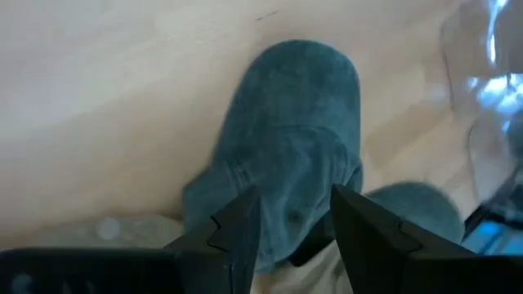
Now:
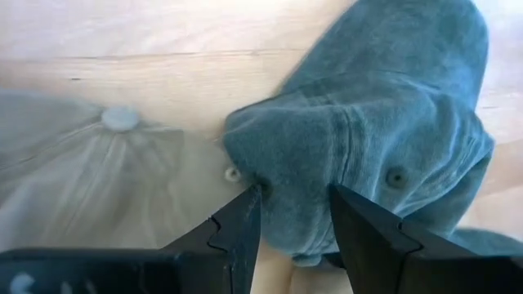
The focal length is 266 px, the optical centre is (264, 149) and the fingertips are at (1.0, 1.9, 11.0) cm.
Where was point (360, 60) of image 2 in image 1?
[260, 123]
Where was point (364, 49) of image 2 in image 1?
[262, 112]
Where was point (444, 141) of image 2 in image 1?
[319, 181]
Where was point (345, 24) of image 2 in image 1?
[244, 92]
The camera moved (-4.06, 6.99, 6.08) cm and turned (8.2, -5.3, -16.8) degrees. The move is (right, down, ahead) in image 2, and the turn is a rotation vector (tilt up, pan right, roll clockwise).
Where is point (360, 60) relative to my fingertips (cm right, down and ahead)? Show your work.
Same point in image 1: (260, 123)
Lens distortion: small
Corrected for the turn = (260, 123) rotated by (-8.2, 5.3, 16.8) degrees = (286, 164)
Disparity in y = 164 − 60 = 104 px
Pixels from centre = 164 − 149 = 15 px
Depth = (focal length × move down − pixels from centre × move ahead) / disparity = (266 × 6.99 − 15 × 6.08) / 104 = (1859.34 − 91.2) / 104 = 1768.14 / 104 = 17.0 cm
Right of the camera = (x − centre x) × depth / focal length = (360 − 264) × 17.0 / 266 = 6.1 cm
Down from the camera = (y − centre y) × depth / focal length = (60 − 149) × 17.0 / 266 = -5.7 cm
From the fingertips = (right, down, depth) − fingertips = (6.1, -5.7, 17.0) − (1.0, 1.9, 11.0) = (5.1, -7.6, 6.0) cm
If I closed now, would that point be between the fingertips? no
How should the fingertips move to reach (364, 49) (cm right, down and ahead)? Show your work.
Same point in image 1: (262, 112)
Lens distortion: small
Corrected for the turn = (262, 112) rotated by (-8.2, 5.3, 16.8) degrees = (291, 154)
Disparity in y = 154 − 49 = 105 px
Pixels from centre = 154 − 149 = 5 px
Depth = (focal length × move down − pixels from centre × move ahead) / disparity = (266 × 6.99 − 5 × 6.08) / 105 = (1859.34 − 30.4) / 105 = 1828.94 / 105 = 17.4 cm
Right of the camera ≈ 6.7 cm
Down from the camera ≈ -6.6 cm
From the fingertips = (right, down, depth) − fingertips = (6.7, -6.6, 17.4) − (1.0, 1.9, 11.0) = (5.7, -8.5, 6.4) cm
If I closed now, would that point be between the fingertips? no
